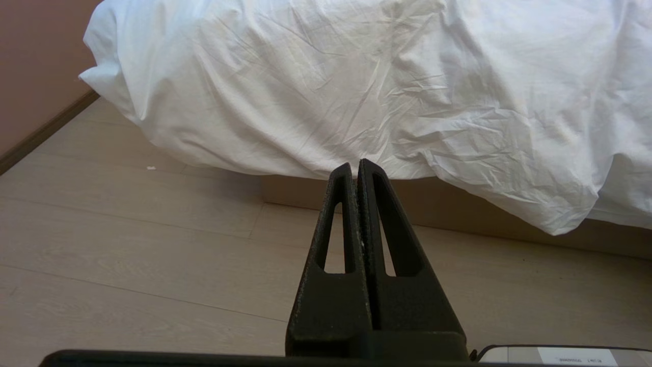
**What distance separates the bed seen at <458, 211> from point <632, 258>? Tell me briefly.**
roughly 47.3 cm

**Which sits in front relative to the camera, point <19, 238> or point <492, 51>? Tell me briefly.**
Point <492, 51>.

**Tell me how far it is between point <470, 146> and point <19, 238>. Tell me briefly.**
My estimate is 116.8 cm.

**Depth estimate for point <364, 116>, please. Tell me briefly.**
Its depth is about 56.6 cm.

